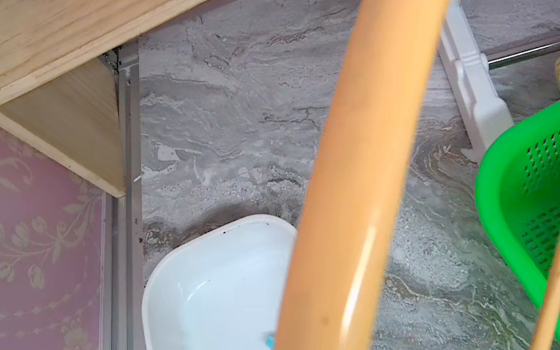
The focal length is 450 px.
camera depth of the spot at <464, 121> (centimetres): 46
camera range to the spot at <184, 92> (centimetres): 60
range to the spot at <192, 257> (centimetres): 44
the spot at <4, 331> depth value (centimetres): 42
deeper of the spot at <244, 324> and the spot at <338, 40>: spot at <338, 40>
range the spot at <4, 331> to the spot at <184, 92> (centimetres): 33
